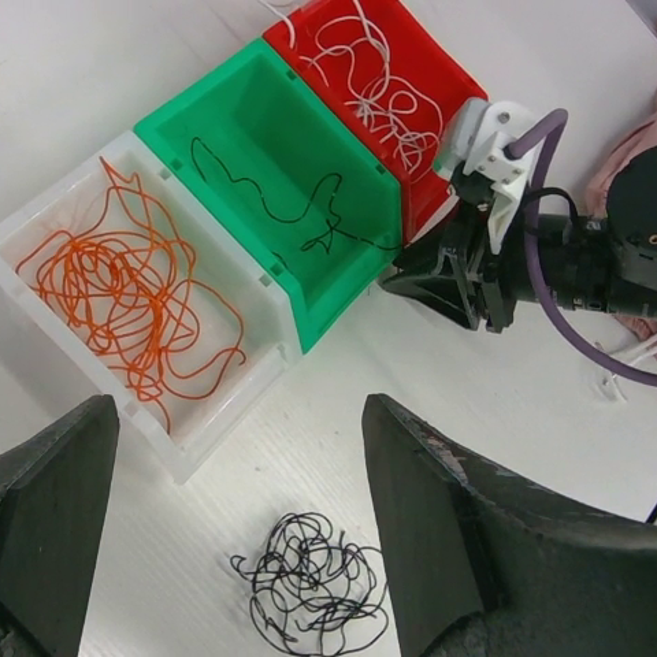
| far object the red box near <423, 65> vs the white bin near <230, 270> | red box |
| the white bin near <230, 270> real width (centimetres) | 12.1 |
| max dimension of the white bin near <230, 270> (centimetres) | 18.2 |
